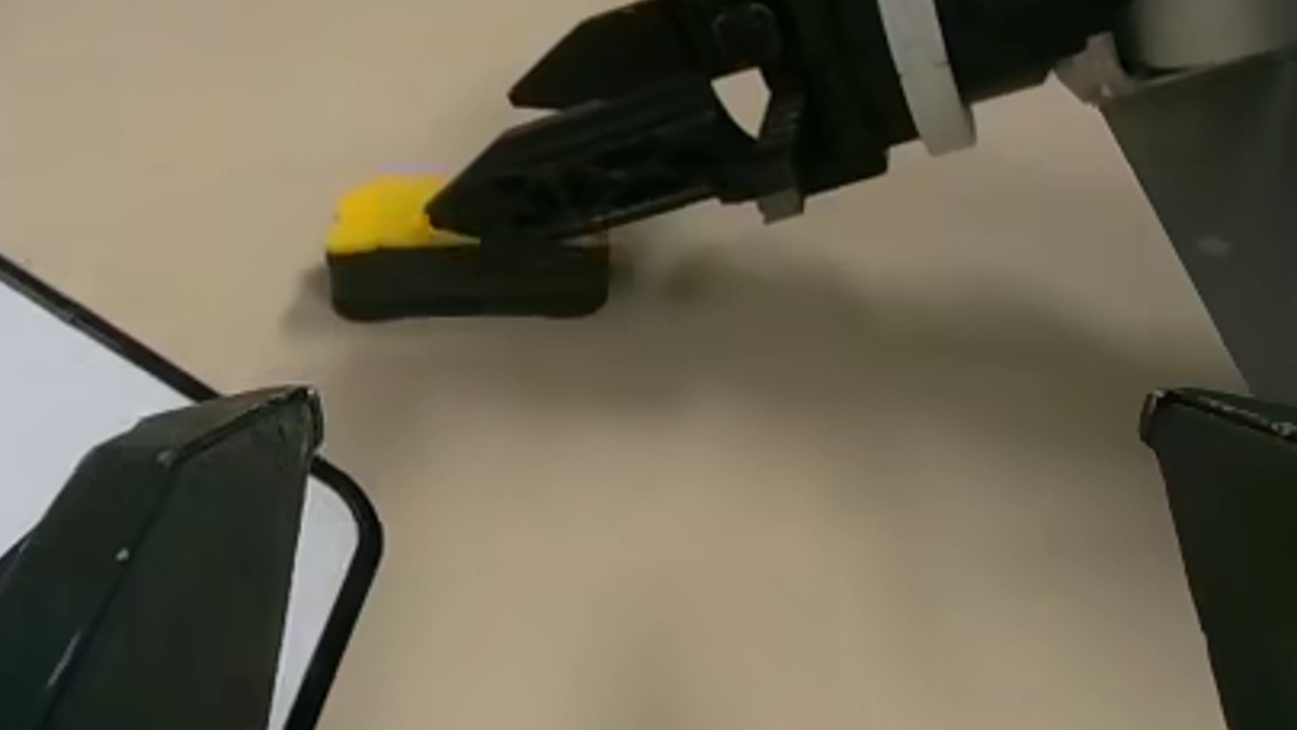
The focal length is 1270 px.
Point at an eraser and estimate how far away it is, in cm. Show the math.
Position in the image: (456, 251)
Edges: (328, 246), (606, 246)
Apparent span = 606 - 328 = 278 px
True span ≈ 7.0 cm
Distance = focal length × true span / apparent span = 1270 × 7.0 / 278 = 32.0 cm
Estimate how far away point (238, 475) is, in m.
0.084
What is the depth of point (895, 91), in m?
0.270
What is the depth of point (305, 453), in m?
0.105
